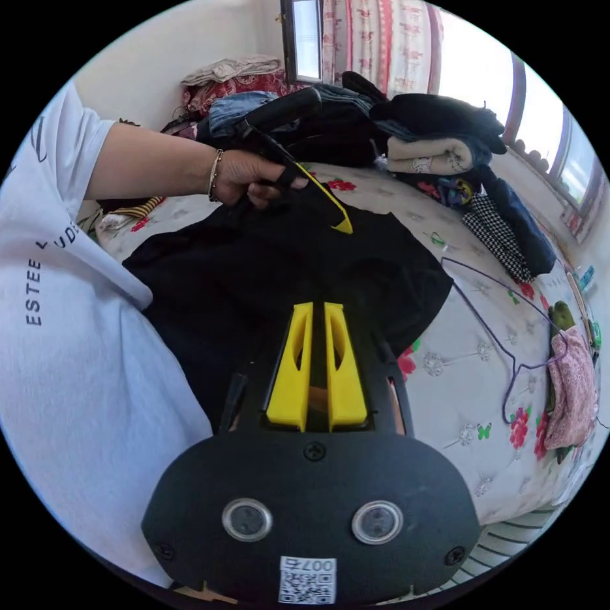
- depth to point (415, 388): 20.1 centimetres
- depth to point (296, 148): 54.8 centimetres
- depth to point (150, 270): 29.2 centimetres
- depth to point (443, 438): 16.1 centimetres
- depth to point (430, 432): 16.8 centimetres
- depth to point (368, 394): 6.3 centimetres
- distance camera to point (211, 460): 3.9 centimetres
